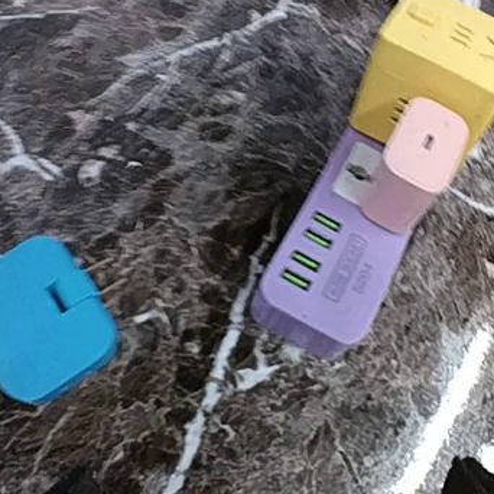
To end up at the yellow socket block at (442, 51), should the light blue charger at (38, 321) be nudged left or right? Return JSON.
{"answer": "right"}

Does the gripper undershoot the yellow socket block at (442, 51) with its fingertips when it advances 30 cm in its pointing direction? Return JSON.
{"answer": false}

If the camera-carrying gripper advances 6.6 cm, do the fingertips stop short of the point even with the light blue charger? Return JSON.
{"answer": true}

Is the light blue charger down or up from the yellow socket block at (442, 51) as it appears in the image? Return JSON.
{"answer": "down"}

